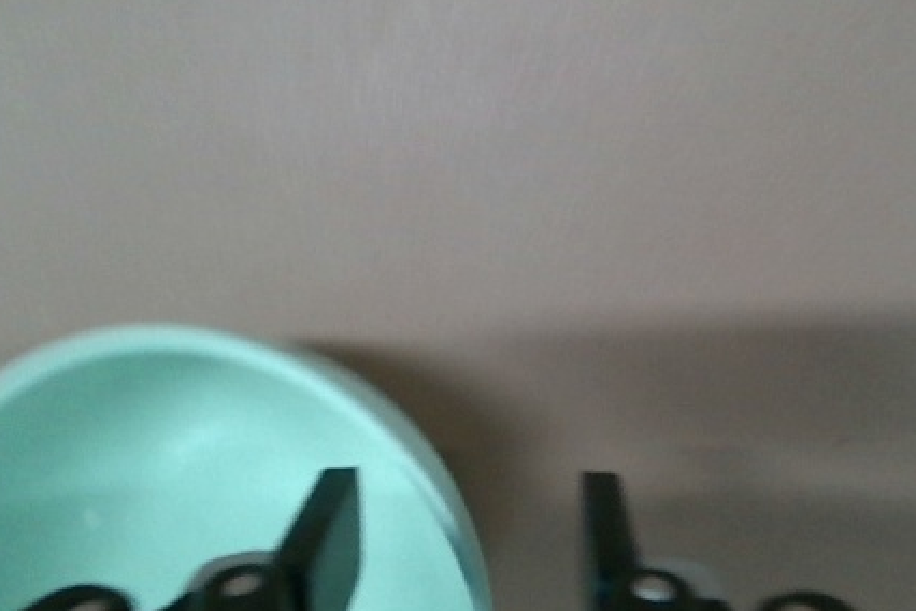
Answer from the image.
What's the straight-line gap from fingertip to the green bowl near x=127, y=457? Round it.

10 cm

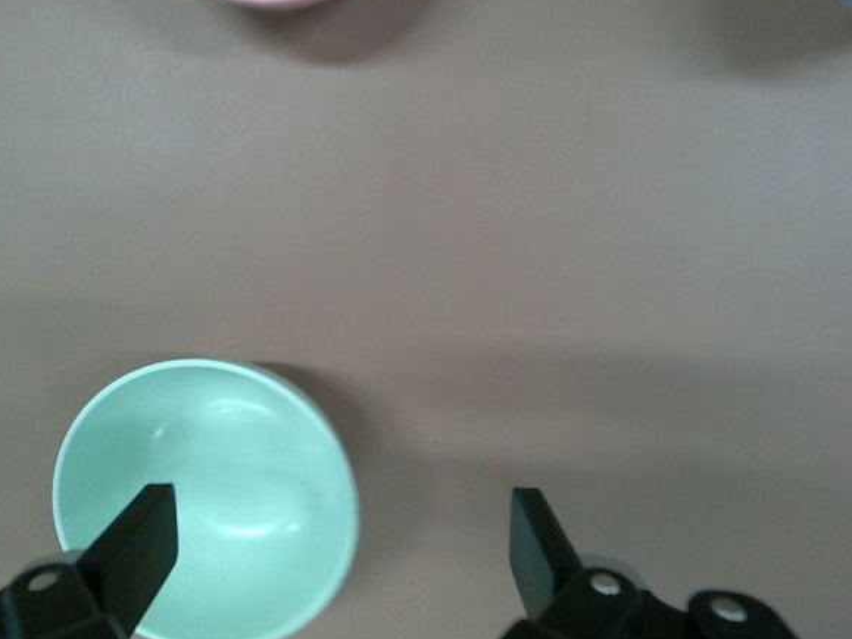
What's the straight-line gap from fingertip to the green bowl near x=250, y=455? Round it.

15 cm

